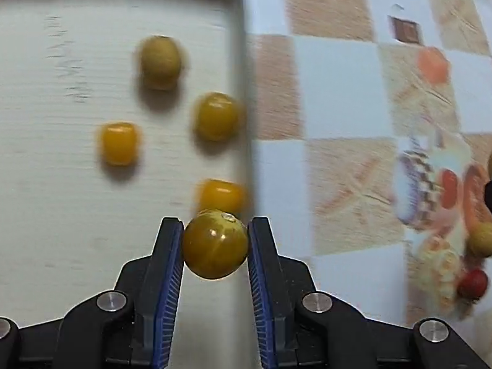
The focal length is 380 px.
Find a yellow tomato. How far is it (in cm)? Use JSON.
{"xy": [213, 243], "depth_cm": 10.9}
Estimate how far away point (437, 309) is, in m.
0.200
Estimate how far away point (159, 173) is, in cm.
19.3
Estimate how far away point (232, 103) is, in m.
0.191
